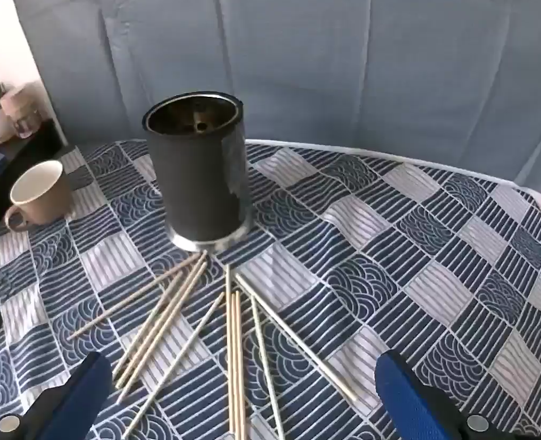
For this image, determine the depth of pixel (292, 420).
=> Roughly 261 mm.
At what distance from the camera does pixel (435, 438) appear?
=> Roughly 61 mm.
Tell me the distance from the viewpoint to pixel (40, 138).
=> Roughly 530 mm.
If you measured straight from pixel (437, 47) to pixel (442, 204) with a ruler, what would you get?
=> Roughly 241 mm.
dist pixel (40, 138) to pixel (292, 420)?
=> Roughly 664 mm.
